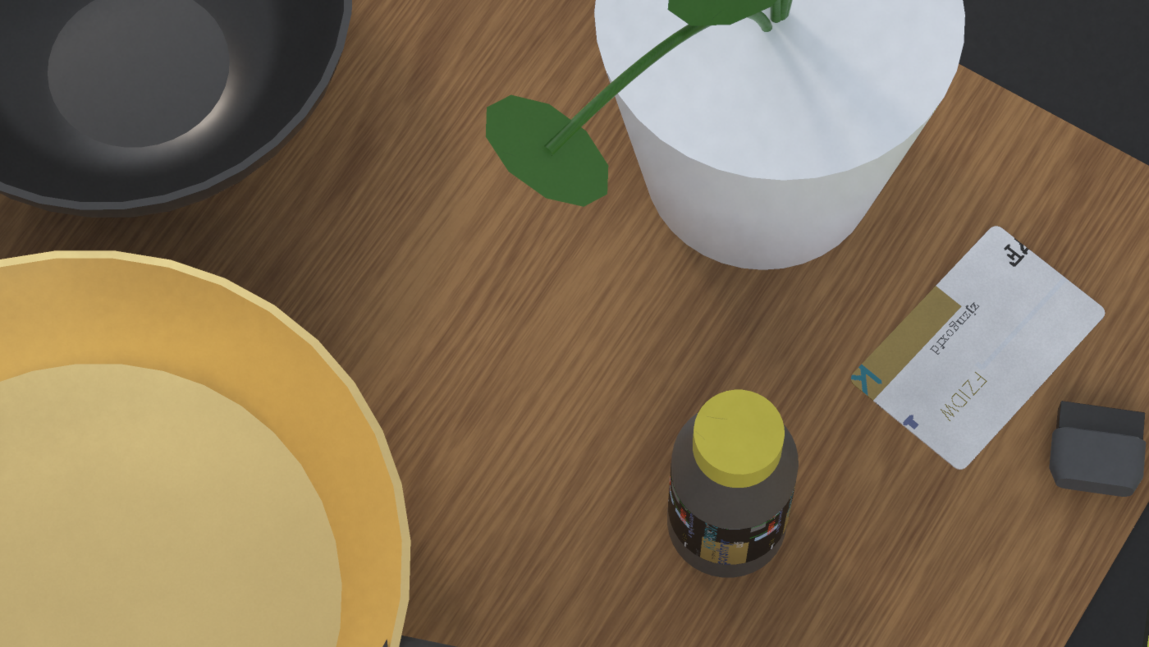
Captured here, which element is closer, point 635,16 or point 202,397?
point 635,16

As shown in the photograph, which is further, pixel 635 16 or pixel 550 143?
pixel 635 16

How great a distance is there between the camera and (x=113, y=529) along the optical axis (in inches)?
38.58

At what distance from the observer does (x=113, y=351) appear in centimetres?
100.2

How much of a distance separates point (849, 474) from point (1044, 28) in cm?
20.4

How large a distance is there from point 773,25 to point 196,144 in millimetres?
239

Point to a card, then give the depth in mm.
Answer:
(977, 347), 1009 mm

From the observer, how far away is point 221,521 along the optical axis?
3.218ft

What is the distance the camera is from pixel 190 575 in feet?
3.192

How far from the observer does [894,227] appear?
3.379 ft

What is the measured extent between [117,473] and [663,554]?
7.85 inches

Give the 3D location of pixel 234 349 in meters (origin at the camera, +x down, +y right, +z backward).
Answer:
(0.009, -0.123, -0.986)

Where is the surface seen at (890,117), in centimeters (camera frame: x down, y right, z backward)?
(-6.9, 10.6, -92.0)

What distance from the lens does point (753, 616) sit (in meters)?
0.970

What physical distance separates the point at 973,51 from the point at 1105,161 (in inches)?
2.68

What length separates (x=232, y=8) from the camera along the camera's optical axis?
3.486ft

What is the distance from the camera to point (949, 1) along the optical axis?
3.076 feet

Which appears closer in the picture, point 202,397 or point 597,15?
point 597,15
